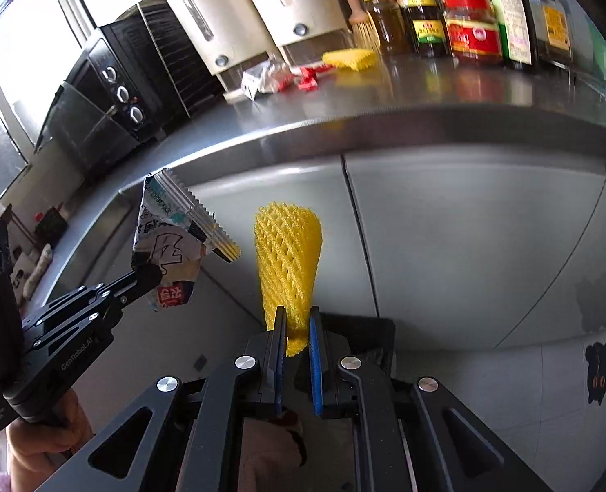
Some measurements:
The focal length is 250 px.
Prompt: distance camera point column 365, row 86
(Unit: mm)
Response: 232 mm

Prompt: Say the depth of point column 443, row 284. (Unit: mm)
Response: 380 mm

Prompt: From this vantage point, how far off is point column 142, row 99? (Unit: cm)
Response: 38.9 cm

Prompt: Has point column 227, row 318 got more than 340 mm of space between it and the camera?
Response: Yes

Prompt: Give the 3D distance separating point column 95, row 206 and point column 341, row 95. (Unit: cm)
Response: 47.6 cm

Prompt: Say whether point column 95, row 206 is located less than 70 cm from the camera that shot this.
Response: Yes

